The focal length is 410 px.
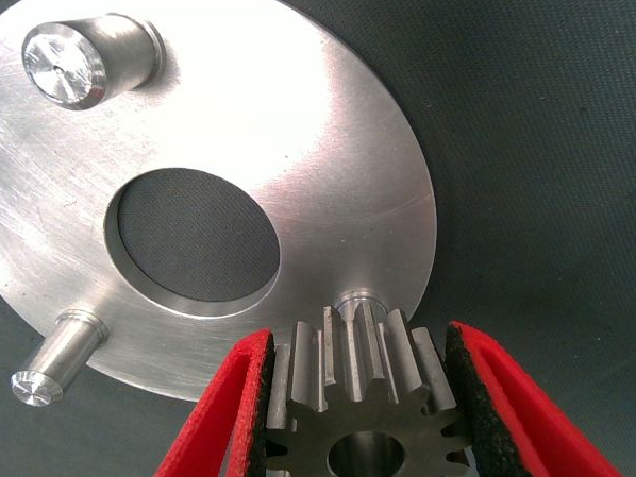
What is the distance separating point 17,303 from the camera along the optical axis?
0.130 metres

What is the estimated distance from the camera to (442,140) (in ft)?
0.338

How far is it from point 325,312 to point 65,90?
0.066 metres

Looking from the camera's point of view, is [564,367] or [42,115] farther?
[564,367]

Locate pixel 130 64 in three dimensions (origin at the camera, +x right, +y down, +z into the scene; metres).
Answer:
(-0.038, -0.035, 0.082)

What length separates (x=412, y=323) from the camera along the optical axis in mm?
135

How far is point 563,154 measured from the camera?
0.339 feet

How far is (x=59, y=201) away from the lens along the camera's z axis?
111 mm

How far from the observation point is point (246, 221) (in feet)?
0.384

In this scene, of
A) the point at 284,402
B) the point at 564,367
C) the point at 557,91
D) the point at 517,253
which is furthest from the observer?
the point at 564,367

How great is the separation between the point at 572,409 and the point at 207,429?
0.480ft

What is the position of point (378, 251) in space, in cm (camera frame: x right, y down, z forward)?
(1.7, 0.4, 11.4)

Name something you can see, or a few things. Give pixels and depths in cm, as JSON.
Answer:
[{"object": "gear", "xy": [355, 403], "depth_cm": 7.3}, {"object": "disc", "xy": [298, 117], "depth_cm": 9.7}]

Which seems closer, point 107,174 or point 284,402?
point 284,402

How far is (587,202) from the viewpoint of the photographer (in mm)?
110

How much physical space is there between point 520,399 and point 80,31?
0.101m

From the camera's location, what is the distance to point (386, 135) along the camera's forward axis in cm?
9.8

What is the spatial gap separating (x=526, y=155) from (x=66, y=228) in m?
0.127
